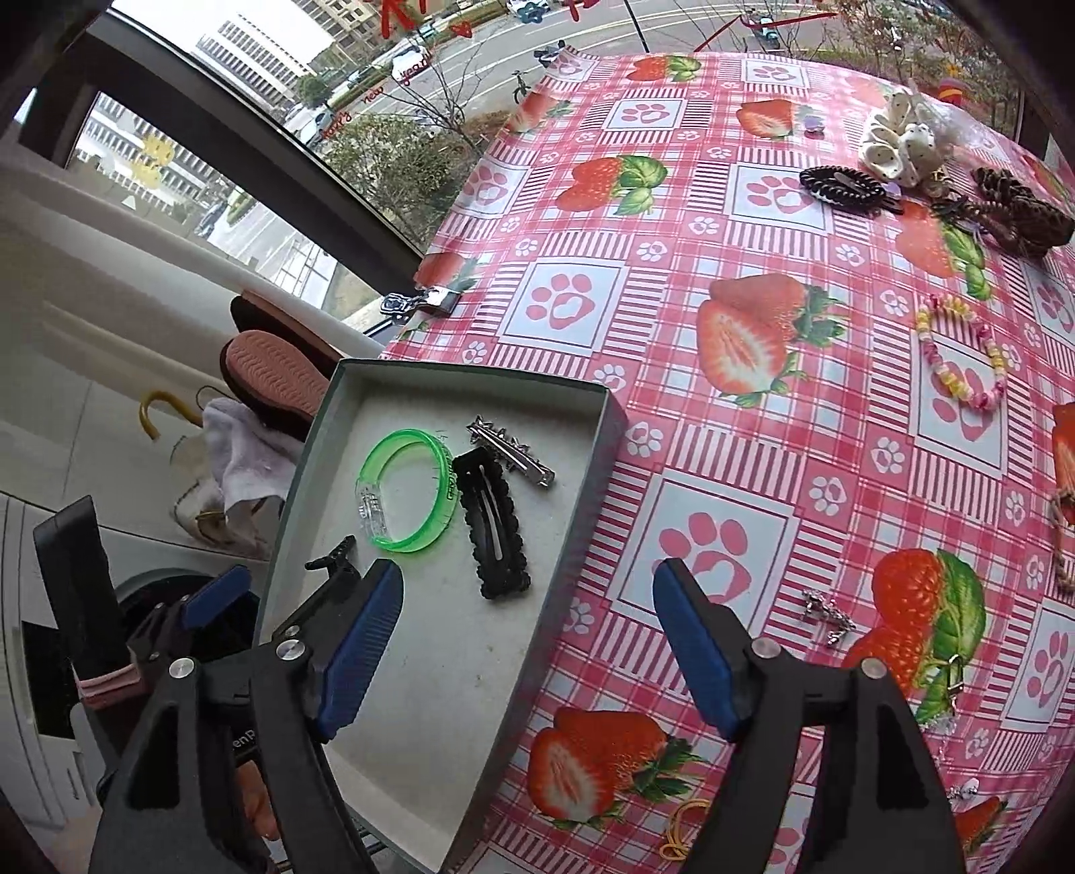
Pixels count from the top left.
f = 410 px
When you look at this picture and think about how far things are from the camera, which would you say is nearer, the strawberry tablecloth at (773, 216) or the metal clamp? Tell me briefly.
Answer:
The strawberry tablecloth is nearer.
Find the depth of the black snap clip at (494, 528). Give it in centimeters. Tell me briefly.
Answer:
Roughly 21.6 centimetres.
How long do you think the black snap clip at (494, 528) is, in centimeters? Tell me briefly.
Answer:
8.2 centimetres, roughly.
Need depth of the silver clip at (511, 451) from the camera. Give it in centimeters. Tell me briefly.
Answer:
Its depth is about 21.9 centimetres.
